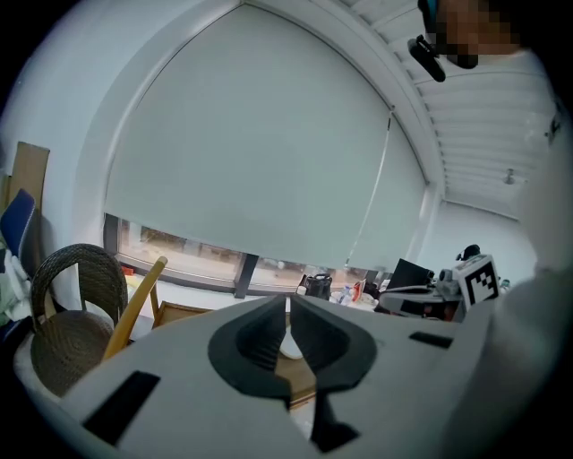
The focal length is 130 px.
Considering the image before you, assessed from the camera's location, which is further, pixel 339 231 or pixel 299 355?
pixel 339 231

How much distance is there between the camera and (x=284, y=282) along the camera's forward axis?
4.009 ft

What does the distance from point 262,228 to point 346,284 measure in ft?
4.941

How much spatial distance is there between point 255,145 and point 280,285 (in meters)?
1.062

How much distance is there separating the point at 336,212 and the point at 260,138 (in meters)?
0.686

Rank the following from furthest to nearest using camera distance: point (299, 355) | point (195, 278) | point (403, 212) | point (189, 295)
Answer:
point (403, 212), point (195, 278), point (189, 295), point (299, 355)

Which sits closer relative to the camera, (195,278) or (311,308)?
(311,308)

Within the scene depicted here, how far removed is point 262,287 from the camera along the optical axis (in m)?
1.023

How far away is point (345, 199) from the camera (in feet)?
3.119

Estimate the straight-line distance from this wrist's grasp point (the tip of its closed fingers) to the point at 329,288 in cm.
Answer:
102.0

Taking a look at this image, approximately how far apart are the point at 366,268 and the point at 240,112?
1741mm

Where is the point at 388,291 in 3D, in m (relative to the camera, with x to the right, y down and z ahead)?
(0.178, 0.108, 0.192)

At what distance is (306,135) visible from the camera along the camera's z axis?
0.708 meters

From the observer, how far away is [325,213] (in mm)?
904

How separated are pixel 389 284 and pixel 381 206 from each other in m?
0.902

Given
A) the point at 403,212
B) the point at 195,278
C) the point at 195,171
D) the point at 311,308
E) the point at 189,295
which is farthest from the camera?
the point at 403,212

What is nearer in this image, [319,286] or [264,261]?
[319,286]

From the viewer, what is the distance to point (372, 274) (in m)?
1.650

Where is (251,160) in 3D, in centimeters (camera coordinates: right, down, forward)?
(-17.6, -35.3, 62.7)

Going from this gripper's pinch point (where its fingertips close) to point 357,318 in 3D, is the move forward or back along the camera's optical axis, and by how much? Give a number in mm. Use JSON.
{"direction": "back", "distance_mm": 51}

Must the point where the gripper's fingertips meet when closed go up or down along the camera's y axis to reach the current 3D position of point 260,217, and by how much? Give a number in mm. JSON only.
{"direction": "up", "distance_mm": 122}

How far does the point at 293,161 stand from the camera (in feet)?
2.360

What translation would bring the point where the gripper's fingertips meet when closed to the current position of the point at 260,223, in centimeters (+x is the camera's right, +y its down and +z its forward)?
(-15.0, -8.9, 62.2)

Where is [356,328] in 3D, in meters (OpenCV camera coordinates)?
(0.034, 0.047, 0.052)

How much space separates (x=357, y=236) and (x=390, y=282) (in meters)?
0.809

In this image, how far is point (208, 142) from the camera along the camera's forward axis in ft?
1.710

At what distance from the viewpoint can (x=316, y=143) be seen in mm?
747
